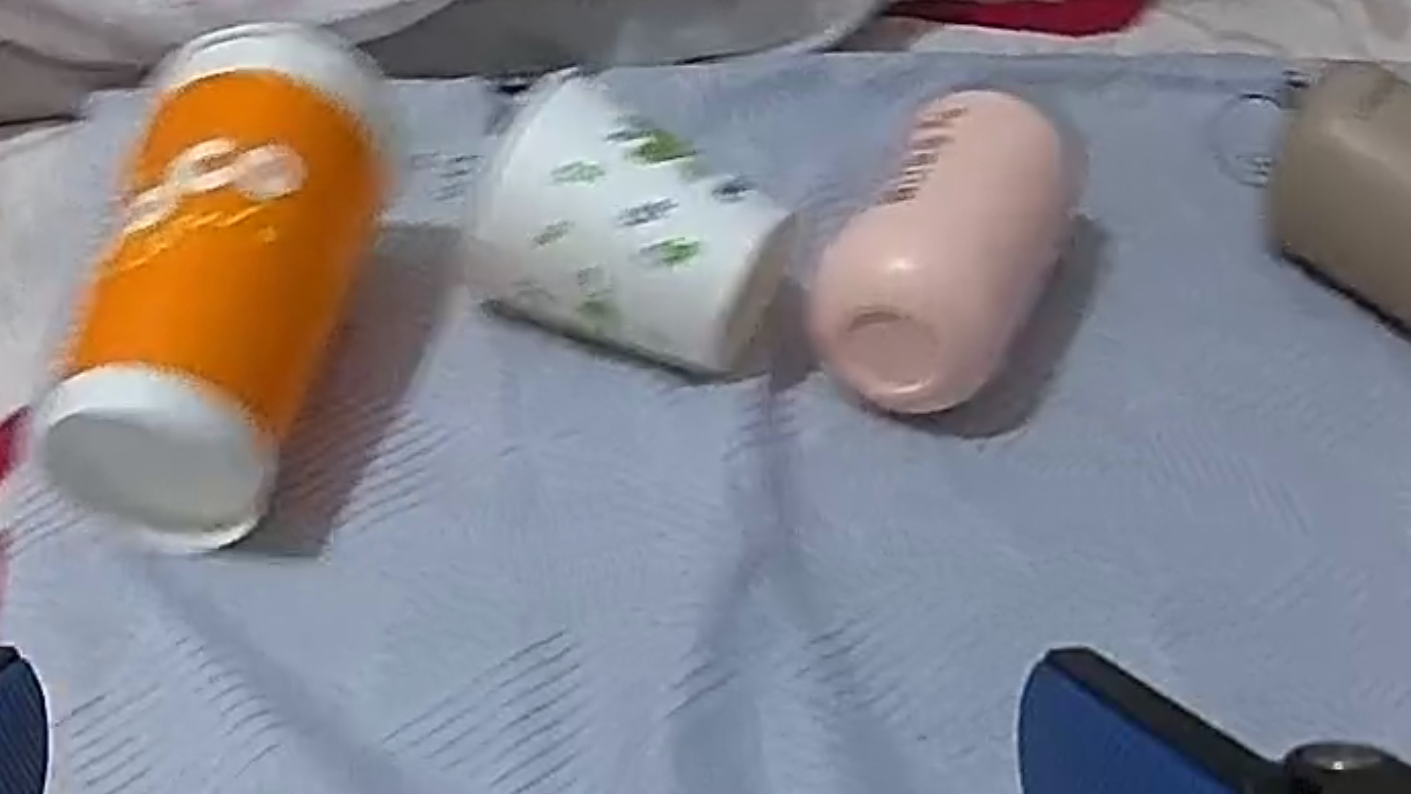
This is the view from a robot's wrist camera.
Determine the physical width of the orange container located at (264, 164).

Approximately 6.4 cm

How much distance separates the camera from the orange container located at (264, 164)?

Approximately 40.1 cm

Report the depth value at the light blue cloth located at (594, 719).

Approximately 35.0 cm

